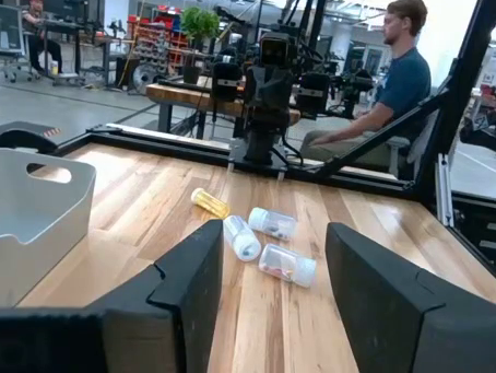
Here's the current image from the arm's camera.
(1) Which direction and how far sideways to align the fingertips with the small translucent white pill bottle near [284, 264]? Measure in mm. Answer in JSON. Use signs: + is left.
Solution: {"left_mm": -33}
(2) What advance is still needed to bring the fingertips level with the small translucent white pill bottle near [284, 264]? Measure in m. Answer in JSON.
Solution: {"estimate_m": 0.267}
